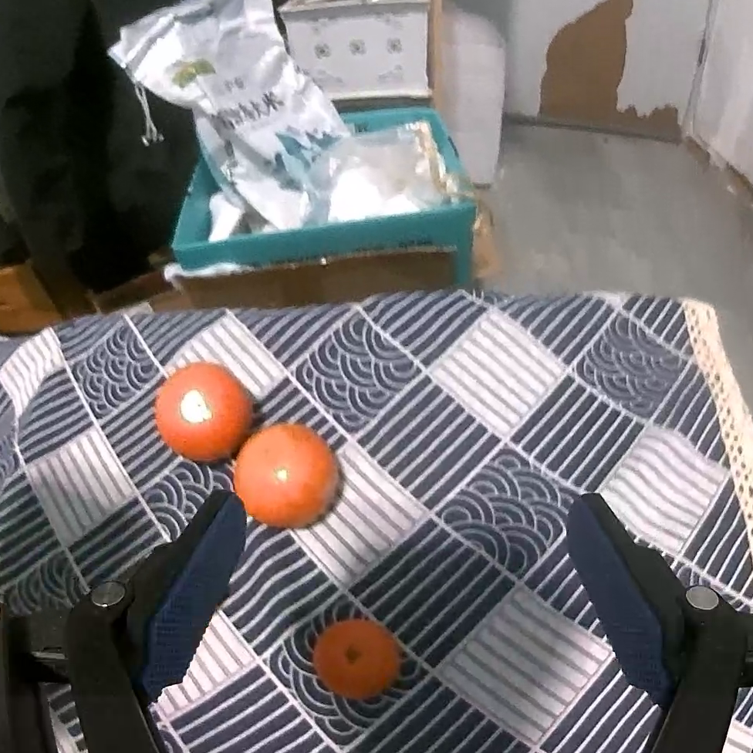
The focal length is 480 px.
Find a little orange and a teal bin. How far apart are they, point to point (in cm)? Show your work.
Little orange: pixel (282, 468), depth ≈ 25.9 cm
Teal bin: pixel (433, 228), depth ≈ 51.0 cm
Offset across the image ≈ 23.6 cm
Depth offset = 51.0 - 25.9 = 25.1 cm
Total distance = sqrt(offset across the image^2 + depth offset^2) = sqrt(23.6^2 + 25.1^2) = 34.5 cm
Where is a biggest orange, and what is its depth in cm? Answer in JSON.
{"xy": [201, 409], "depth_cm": 28.2}
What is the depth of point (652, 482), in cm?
27.7
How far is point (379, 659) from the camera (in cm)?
20.6
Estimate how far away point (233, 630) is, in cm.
24.5
